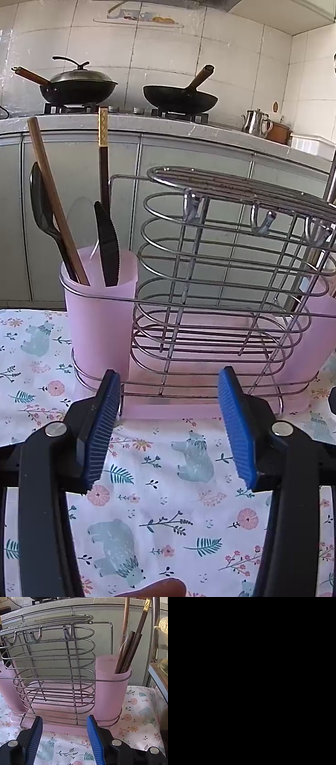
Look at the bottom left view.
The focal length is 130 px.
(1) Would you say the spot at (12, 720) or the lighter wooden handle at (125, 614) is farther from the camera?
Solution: the spot at (12, 720)
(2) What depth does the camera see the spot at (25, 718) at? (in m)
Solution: 0.28 m
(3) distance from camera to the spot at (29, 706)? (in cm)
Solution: 29 cm
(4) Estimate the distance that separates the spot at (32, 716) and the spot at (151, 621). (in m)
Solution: 0.53 m
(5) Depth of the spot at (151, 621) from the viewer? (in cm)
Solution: 43 cm
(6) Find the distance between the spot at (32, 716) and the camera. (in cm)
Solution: 28 cm
